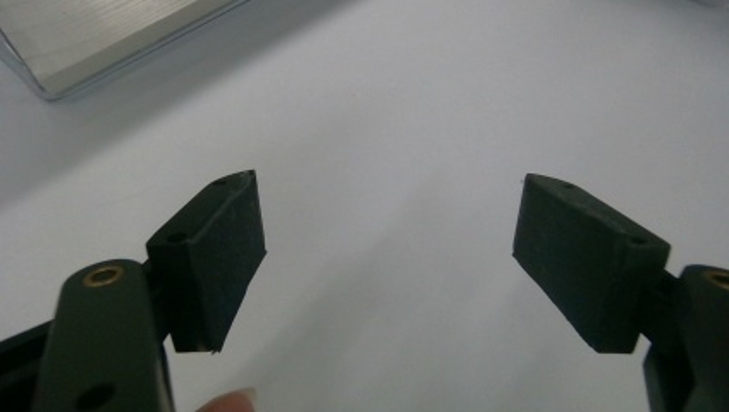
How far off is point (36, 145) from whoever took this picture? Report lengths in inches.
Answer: Looks like 7.1 in.
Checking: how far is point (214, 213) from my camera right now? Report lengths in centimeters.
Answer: Point (214, 213) sits about 8.2 cm away.
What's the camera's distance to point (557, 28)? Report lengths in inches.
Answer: Maybe 8.8 in.
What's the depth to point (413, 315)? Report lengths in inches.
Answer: Its depth is about 5.7 in.
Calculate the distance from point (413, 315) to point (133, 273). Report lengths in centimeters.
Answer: Roughly 10.1 cm.
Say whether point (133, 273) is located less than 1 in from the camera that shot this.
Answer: no
